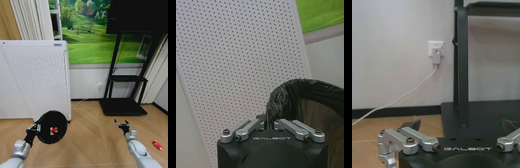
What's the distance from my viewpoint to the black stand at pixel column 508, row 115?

83.4 centimetres.

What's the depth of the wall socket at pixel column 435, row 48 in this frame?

93.3 centimetres.

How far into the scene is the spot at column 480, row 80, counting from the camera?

102.5 centimetres.

